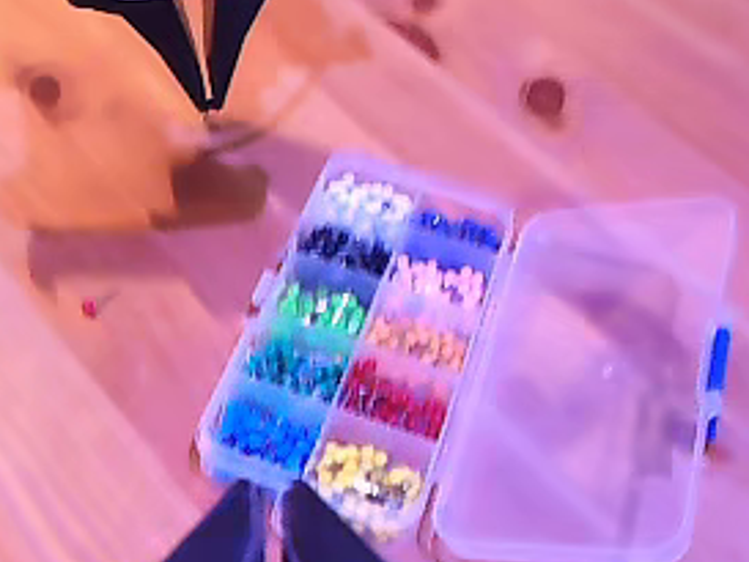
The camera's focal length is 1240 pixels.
Operator: What's the distance to the box @ x=552, y=415 from the camera position? (in centimeters) No need to be exact.
Robot: 37
Operator: Does the box @ x=552, y=415 have a width larger than 8.3 centimetres? Return a boolean.
Robot: true
